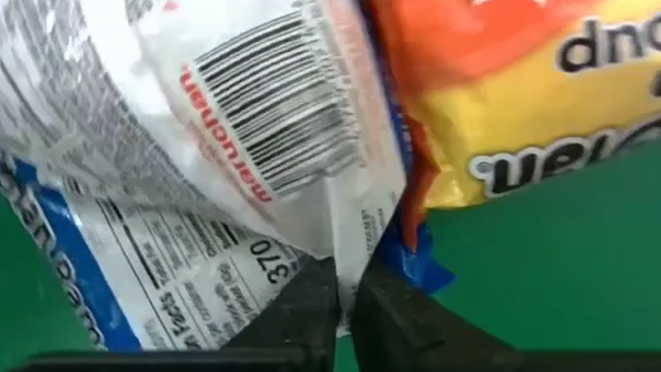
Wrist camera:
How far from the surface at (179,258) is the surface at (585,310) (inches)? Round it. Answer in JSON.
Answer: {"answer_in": 5}
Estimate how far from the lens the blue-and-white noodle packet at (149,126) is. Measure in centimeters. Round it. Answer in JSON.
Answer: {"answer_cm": 8}
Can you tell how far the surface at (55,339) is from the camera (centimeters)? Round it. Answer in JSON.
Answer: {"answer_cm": 14}
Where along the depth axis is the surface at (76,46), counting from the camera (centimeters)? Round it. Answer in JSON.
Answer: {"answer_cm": 7}
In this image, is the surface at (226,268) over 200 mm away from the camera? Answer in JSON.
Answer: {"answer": false}
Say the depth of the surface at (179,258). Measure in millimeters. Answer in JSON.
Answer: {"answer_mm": 95}
